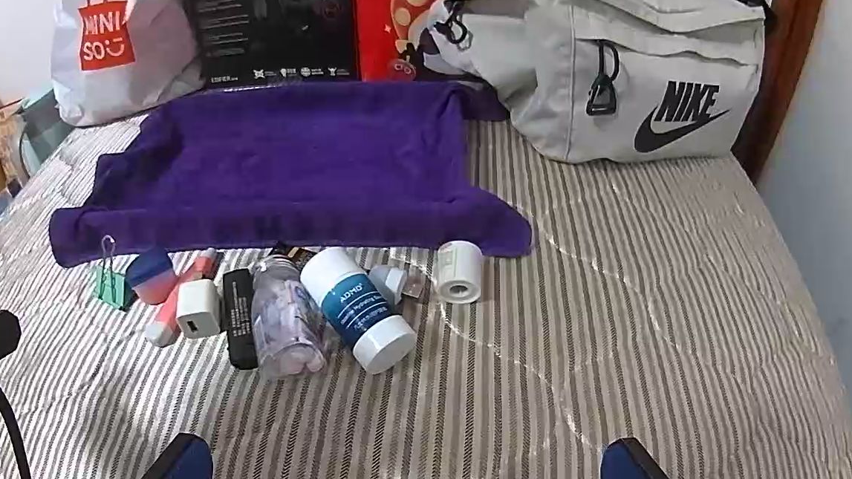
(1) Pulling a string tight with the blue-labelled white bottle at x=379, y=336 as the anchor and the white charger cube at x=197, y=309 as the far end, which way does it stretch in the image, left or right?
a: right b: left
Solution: b
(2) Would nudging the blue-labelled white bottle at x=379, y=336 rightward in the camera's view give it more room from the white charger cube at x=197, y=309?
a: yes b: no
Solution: a
